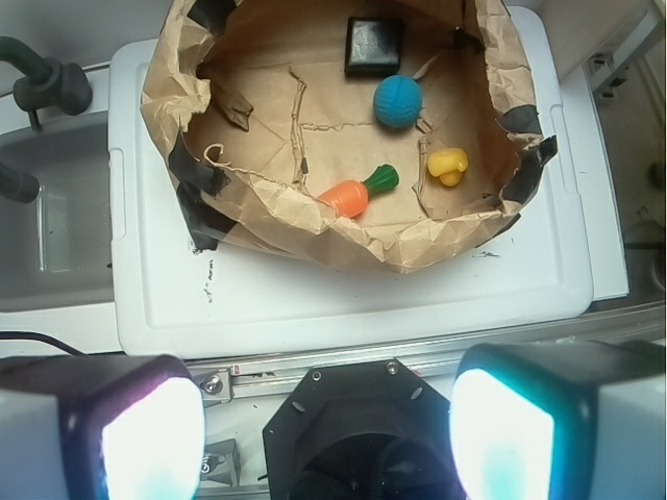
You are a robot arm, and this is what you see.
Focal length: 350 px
Question: Say the depth of the surface at 223,118. Measure in metres.
Answer: 0.308 m

Question: Looking at this photo, what's the depth of the surface at 237,113 (metres)?
Answer: 0.304 m

Question: From the viewpoint of this shot, is the surface at 453,59 under 0.4 m away? Answer yes or no.
Answer: Yes

Question: How far back from the lens is the surface at 224,129 (metres)?
Answer: 0.307 m

Question: depth from camera for the surface at 465,93
Measure in metres.
Answer: 0.286 m

Question: What's the camera's distance to the surface at 451,267 (metres)?
Answer: 0.297 m

Question: If you stretched a string from the surface at 223,118 straight to the surface at 224,129, how long would it be (metres)?
Answer: 0.011 m

